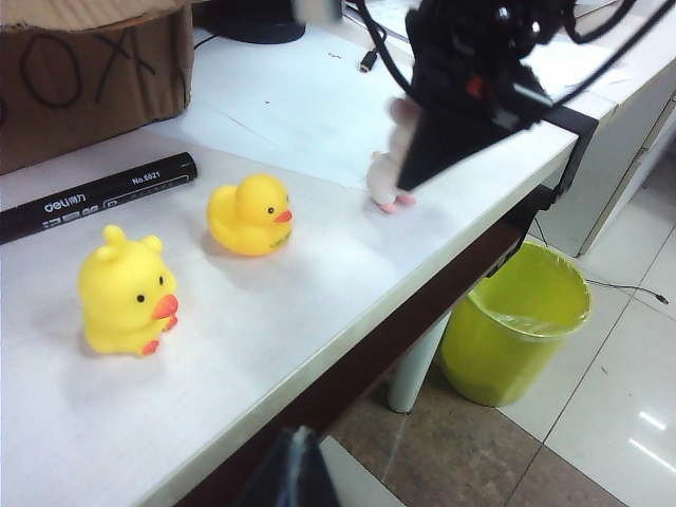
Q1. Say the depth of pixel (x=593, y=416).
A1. Roughly 100.2 centimeters from the viewpoint.

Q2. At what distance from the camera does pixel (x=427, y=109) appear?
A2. Roughly 24.0 centimeters.

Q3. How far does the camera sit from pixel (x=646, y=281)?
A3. 132.4 centimeters or so.

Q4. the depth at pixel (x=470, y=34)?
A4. Depth: 22.6 centimeters.

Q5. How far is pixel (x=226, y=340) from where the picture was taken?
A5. Pixel (x=226, y=340) sits about 22.8 centimeters away.

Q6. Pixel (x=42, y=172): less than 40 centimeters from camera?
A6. Yes.

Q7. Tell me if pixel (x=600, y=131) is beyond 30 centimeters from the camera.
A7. Yes.

